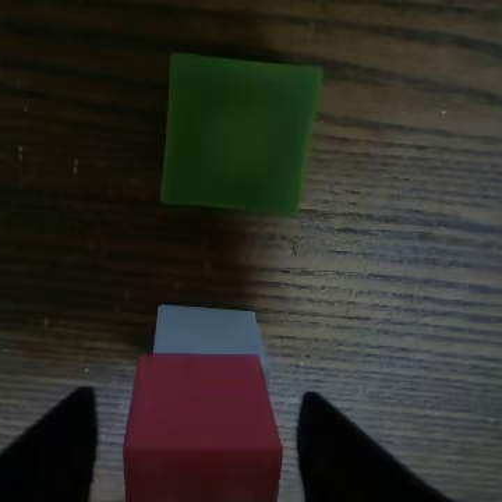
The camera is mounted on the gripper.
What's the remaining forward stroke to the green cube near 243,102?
Approximately 1.1 cm.
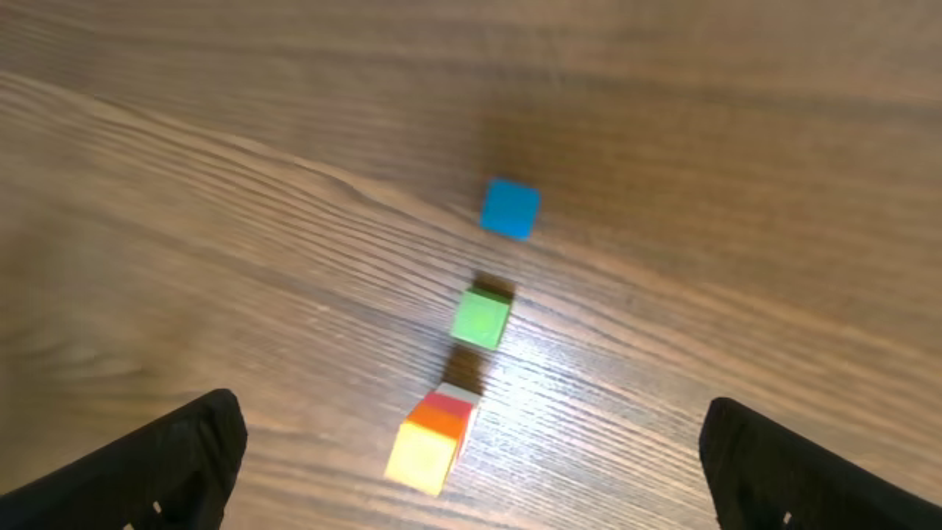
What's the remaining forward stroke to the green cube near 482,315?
Approximately 14.0 cm.
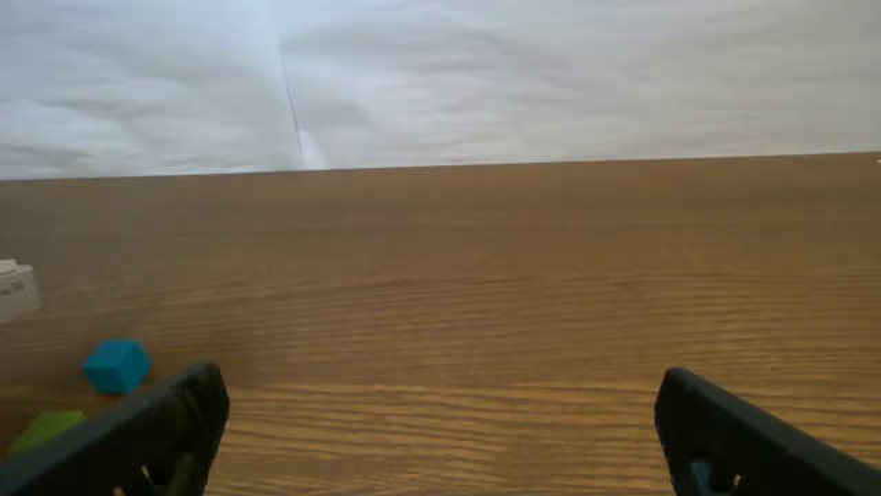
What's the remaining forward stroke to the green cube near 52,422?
Approximately 10.9 cm.
